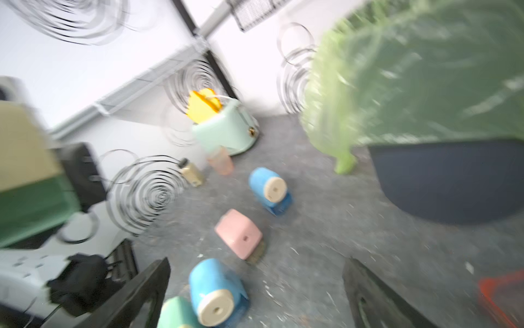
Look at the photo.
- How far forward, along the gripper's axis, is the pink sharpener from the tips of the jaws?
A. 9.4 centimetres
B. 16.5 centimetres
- B
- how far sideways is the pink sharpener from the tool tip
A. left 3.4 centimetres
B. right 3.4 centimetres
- A
